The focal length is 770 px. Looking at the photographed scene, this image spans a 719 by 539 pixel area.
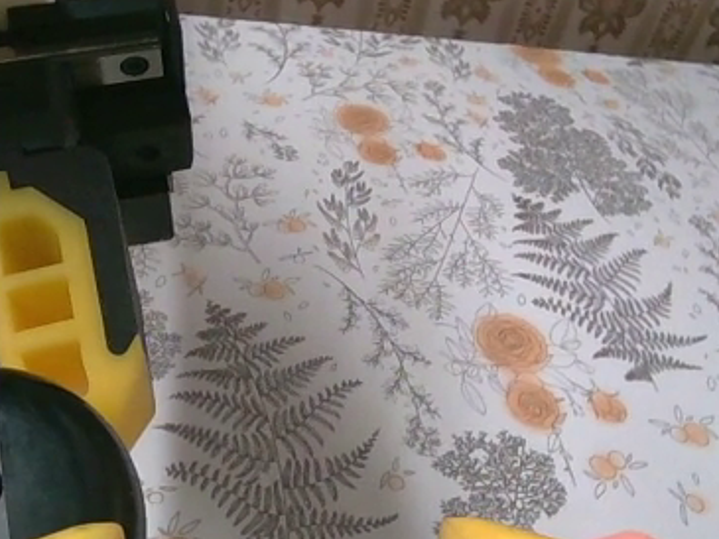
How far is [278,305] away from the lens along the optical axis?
408 millimetres

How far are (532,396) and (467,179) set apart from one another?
182 mm

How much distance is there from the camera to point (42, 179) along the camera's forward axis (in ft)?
0.444

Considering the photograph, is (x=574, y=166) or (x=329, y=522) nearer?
(x=329, y=522)

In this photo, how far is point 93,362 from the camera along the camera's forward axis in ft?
0.434

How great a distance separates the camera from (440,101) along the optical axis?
603mm

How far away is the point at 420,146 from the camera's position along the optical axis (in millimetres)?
549

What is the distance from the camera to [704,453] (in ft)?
1.293

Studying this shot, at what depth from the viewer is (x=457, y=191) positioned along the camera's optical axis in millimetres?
517

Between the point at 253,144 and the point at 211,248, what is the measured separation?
0.110m

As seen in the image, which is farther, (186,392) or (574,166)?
(574,166)

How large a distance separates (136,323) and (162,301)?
0.867 feet

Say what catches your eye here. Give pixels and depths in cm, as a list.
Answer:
- case (4, 473): 10.6 cm

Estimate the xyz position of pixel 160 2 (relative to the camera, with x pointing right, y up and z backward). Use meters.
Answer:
(-0.041, 0.055, -0.154)

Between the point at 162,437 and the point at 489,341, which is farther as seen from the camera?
the point at 489,341

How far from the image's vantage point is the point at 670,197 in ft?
1.846

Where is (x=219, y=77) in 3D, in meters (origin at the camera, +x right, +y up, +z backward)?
(-0.105, 0.144, -0.567)

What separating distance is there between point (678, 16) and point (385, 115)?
39.3cm
